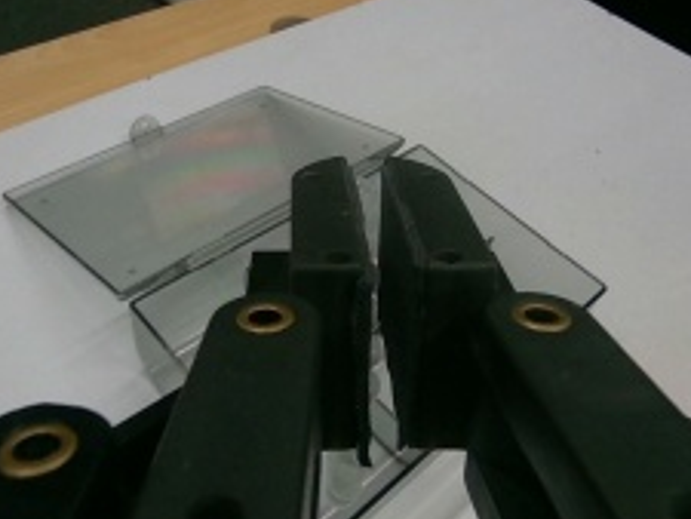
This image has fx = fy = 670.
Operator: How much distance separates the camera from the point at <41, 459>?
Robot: It's 60 mm away.
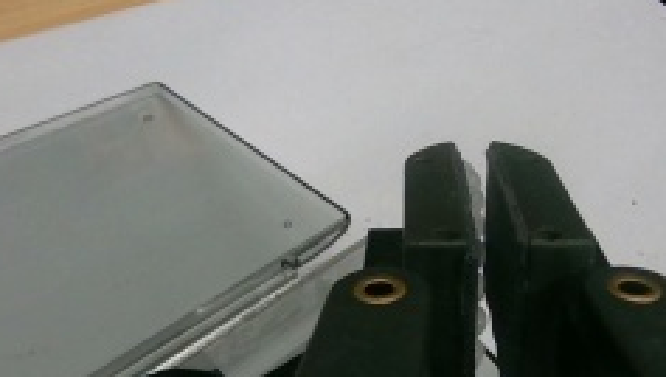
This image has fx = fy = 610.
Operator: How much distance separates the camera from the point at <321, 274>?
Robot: It's 198 mm away.
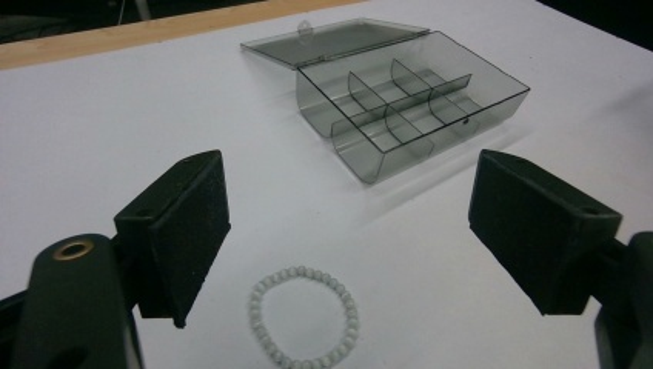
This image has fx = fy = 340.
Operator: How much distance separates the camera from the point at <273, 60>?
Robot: It's 339 mm away.
